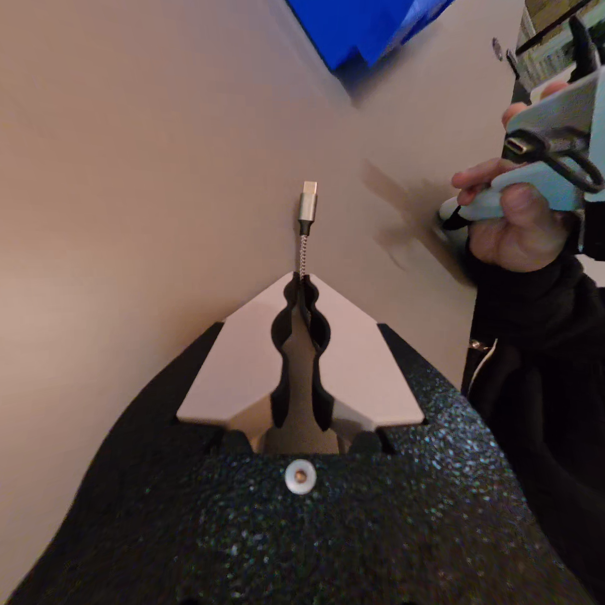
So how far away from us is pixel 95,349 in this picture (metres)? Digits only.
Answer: 0.101
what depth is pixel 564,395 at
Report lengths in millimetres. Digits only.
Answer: 286
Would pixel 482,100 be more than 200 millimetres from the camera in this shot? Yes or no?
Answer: yes
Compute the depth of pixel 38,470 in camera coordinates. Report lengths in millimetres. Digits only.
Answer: 90
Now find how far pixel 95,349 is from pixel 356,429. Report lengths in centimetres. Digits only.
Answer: 10.4
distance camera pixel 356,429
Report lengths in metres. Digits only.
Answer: 0.067
